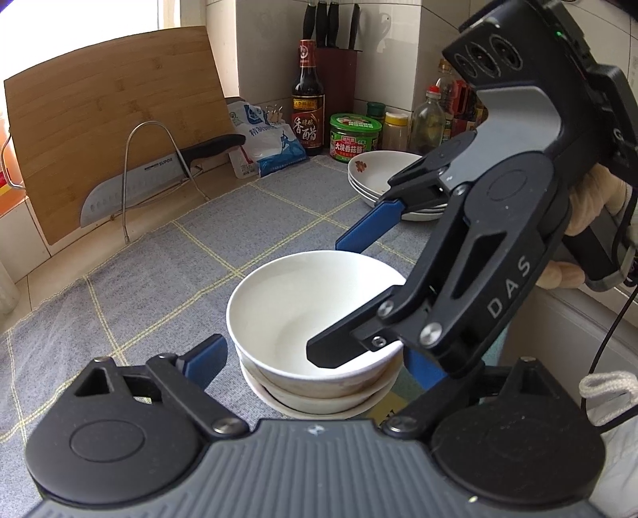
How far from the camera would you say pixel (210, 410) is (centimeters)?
Around 6.4 cm
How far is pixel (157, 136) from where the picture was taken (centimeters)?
Around 36.1 cm
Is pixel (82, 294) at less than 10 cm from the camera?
No
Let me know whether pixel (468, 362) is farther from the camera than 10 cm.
No
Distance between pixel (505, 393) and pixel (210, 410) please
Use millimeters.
Around 78 mm
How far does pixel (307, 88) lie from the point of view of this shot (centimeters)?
Around 49.7 cm
